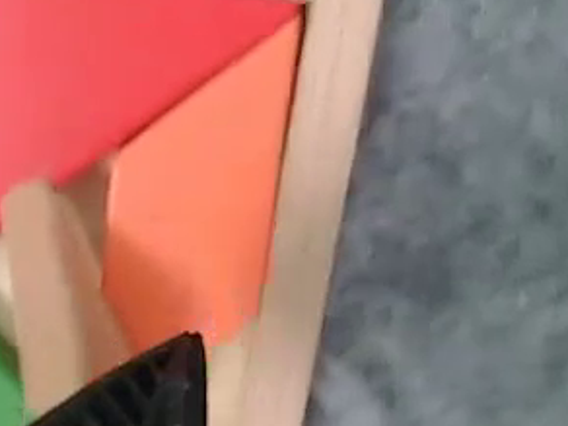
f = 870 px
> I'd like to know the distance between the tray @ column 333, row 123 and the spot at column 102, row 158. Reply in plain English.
In the real scene, the tray @ column 333, row 123 and the spot at column 102, row 158 are separated by 3.6 cm, point to point.
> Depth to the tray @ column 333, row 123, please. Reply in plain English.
Relative to the camera, the tray @ column 333, row 123 sits at a depth of 13.2 cm.
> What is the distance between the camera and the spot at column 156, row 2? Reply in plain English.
The depth at the spot at column 156, row 2 is 12.4 cm.
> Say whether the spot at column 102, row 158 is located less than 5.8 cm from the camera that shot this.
no
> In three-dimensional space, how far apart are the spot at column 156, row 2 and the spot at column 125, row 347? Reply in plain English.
Measured in 3D, the distance from the spot at column 156, row 2 to the spot at column 125, row 347 is 5.3 cm.
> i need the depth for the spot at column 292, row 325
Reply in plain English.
The picture puts the spot at column 292, row 325 at a depth of 14.3 cm.
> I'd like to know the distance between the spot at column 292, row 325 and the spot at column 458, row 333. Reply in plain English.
In the real scene, the spot at column 292, row 325 and the spot at column 458, row 333 are separated by 3.2 cm, point to point.
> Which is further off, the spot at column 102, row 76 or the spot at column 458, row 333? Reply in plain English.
Between the spot at column 102, row 76 and the spot at column 458, row 333, the one lying at greater depth is the spot at column 458, row 333.
